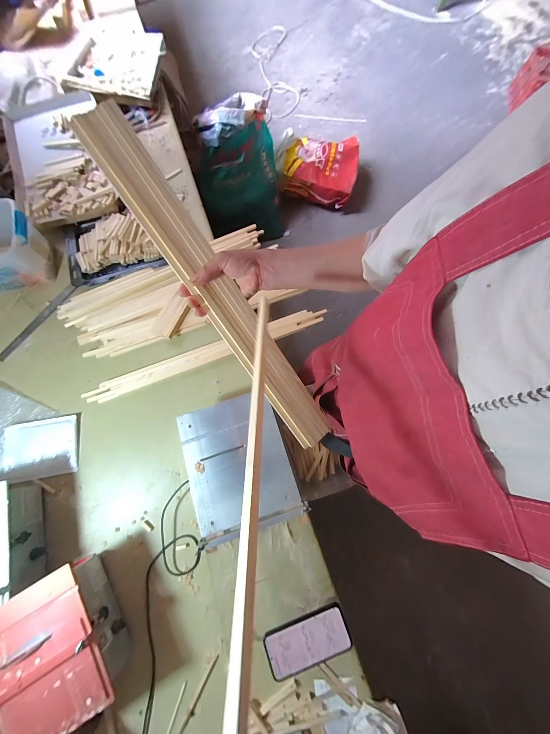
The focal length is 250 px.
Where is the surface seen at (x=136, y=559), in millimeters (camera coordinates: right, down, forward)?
(-348, 481, 621)

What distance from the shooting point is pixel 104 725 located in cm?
55.4

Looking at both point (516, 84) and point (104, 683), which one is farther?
point (516, 84)

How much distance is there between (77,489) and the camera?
653mm

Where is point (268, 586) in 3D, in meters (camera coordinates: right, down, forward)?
(-0.015, 0.488, 0.554)

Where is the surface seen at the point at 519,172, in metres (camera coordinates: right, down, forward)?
(0.176, -0.140, 0.179)

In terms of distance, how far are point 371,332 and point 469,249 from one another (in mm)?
109

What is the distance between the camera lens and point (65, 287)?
776 mm

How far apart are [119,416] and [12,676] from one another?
490 mm

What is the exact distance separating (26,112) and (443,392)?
1316mm

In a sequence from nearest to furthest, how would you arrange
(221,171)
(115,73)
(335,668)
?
(335,668), (115,73), (221,171)

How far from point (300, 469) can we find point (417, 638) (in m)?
1.218

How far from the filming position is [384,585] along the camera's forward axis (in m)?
1.359

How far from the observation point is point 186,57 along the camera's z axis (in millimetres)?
1623

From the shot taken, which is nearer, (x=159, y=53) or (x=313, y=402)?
(x=313, y=402)

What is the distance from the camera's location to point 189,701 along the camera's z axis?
568mm

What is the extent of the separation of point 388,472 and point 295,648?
0.486m

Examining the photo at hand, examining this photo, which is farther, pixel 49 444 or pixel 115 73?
pixel 115 73

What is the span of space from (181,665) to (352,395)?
77.4cm

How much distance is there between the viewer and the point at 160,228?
1.245 feet

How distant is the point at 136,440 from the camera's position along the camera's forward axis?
692mm

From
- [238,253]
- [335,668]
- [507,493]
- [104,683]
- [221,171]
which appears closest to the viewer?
[507,493]

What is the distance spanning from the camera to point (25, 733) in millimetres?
433
